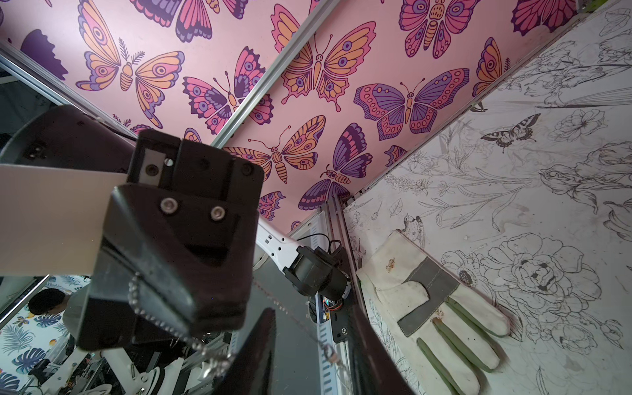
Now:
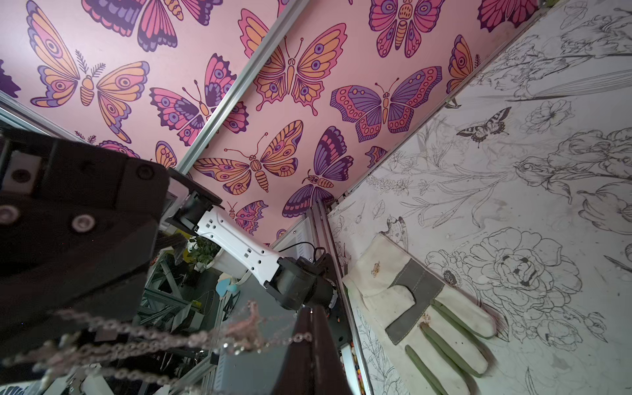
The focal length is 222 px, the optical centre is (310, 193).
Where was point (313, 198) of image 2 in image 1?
[329, 193]
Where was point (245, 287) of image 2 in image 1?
[258, 271]
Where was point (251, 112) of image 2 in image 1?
[276, 104]
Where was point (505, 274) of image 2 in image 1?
[522, 278]
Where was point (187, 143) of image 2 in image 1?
[213, 132]
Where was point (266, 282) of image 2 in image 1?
[285, 268]
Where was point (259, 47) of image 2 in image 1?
[290, 42]
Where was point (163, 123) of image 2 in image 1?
[193, 111]
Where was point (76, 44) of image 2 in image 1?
[120, 32]
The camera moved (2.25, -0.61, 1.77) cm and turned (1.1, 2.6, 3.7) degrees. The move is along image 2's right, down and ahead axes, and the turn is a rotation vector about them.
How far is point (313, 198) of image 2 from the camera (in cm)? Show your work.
In image 1: (329, 193)
Lens distortion: small
With the camera's turn undone = (329, 193) rotated by (-1.1, -2.6, -3.7) degrees = (319, 196)
Parallax in x = 319 − 313 = 6 px, too small to triangulate
Estimated depth ≈ 74.2 cm
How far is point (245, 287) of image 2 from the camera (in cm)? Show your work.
In image 1: (258, 271)
Lens distortion: small, but non-square pixels can throw off triangulation
Estimated depth ≈ 79.7 cm
